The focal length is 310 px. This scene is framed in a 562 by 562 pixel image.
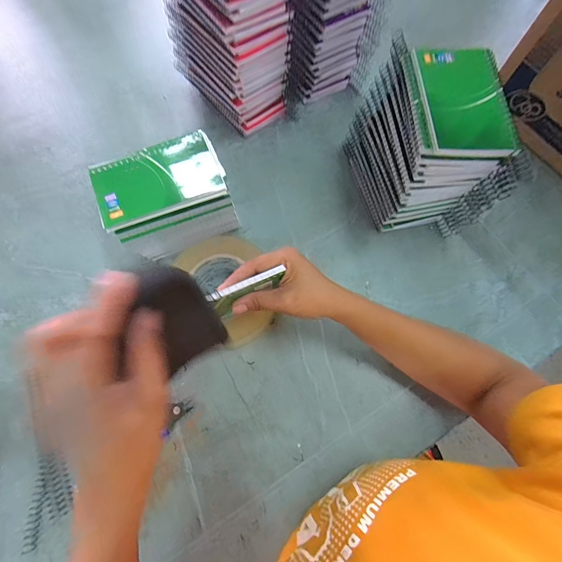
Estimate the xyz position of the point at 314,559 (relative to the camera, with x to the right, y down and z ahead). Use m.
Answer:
(0.024, 0.202, 0.227)

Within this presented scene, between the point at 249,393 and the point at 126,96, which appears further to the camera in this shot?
the point at 126,96

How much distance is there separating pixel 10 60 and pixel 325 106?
0.58m

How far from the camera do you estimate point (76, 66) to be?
0.57 metres

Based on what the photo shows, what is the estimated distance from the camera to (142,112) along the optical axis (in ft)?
1.71

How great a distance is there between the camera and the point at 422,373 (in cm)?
33.5

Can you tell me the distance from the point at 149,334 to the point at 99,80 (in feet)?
1.90

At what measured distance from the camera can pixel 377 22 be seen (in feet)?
1.47

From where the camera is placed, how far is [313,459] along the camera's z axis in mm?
353

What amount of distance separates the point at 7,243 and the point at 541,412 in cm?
63.6

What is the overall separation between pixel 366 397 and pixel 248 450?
15.1cm

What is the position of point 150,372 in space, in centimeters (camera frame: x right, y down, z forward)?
(-8.4, 5.9, 20.1)

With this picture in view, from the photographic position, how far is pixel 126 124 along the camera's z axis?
511 mm

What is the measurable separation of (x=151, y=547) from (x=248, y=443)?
0.445ft

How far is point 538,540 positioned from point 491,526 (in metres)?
0.02

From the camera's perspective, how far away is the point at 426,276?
16.85 inches

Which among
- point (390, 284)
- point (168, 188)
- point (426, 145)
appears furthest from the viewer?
point (390, 284)

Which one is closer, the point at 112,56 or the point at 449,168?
the point at 449,168

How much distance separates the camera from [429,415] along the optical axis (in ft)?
1.21

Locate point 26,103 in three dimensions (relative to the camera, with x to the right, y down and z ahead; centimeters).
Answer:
(-43.0, -30.0, 52.7)

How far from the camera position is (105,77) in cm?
56.2

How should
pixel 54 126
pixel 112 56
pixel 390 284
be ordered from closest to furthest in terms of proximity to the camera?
pixel 390 284 → pixel 54 126 → pixel 112 56

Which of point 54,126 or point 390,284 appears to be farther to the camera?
point 54,126
